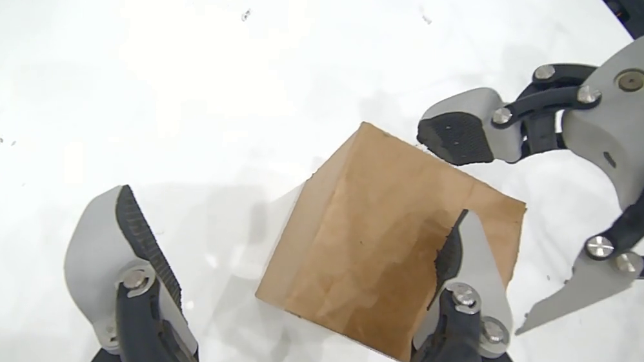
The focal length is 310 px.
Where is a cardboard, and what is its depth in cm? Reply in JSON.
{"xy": [368, 225], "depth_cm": 11.7}
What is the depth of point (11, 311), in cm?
14.3
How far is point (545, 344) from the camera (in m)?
0.22
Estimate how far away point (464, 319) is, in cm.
7.6
